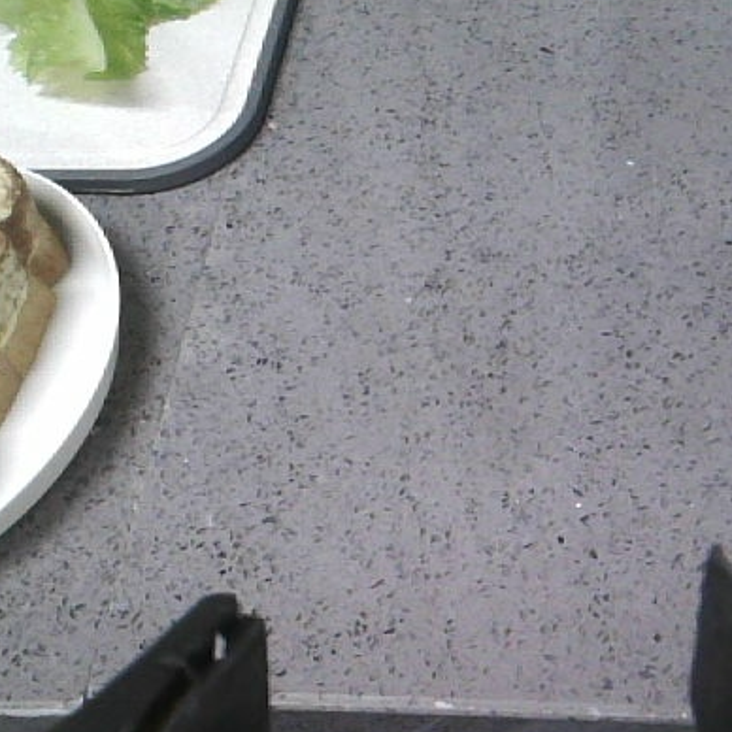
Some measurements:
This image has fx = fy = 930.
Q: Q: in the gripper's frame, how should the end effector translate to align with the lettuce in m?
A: Just 0.156 m left and 0.081 m up.
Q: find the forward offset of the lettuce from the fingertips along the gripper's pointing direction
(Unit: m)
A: About 0.304 m, forward only.
